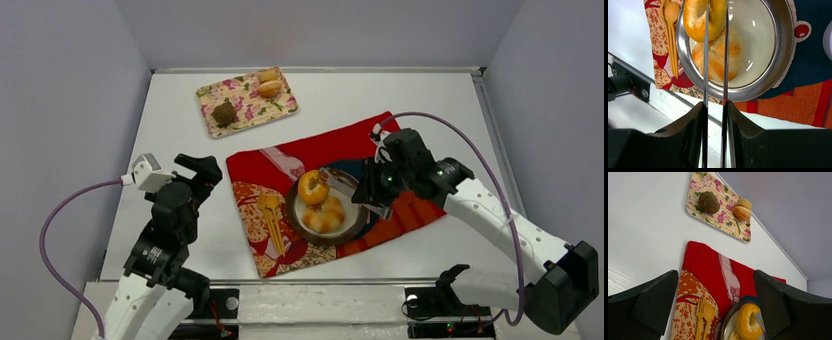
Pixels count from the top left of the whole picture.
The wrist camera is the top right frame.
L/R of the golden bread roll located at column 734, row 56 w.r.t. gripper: Right
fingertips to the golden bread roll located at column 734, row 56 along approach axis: 9.9 centimetres
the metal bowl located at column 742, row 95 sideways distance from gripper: 4.7 centimetres to the right
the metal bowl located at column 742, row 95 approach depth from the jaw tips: 7.0 centimetres
